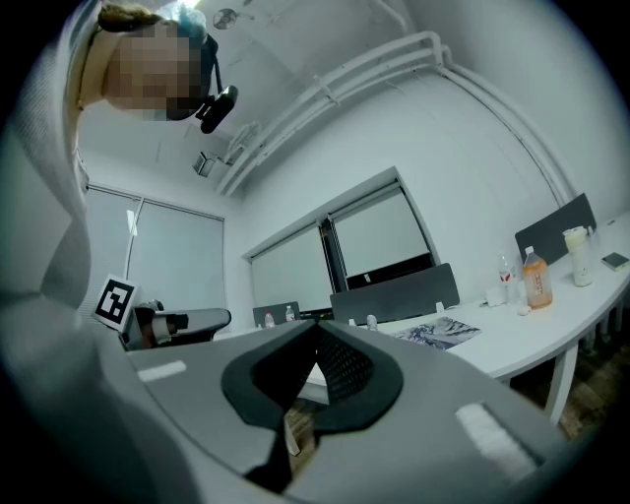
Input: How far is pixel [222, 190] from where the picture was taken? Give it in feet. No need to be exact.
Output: 7 feet
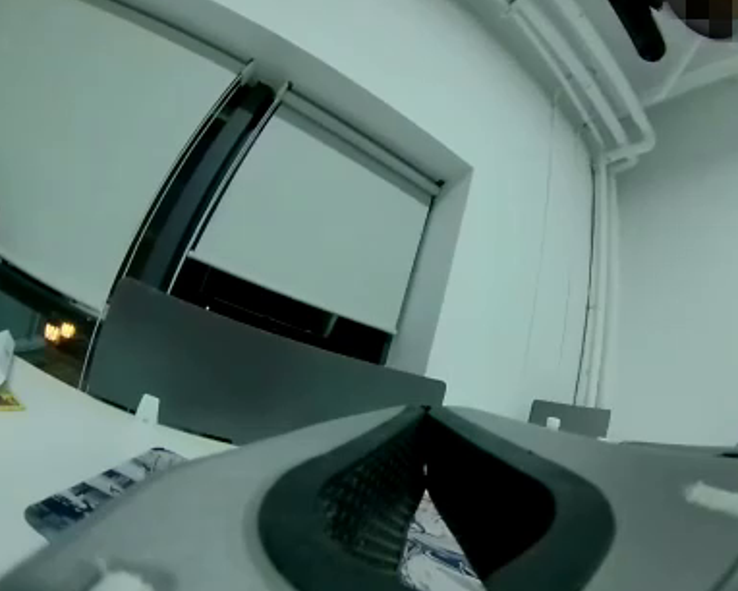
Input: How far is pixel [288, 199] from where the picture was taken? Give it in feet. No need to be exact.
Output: 3 feet
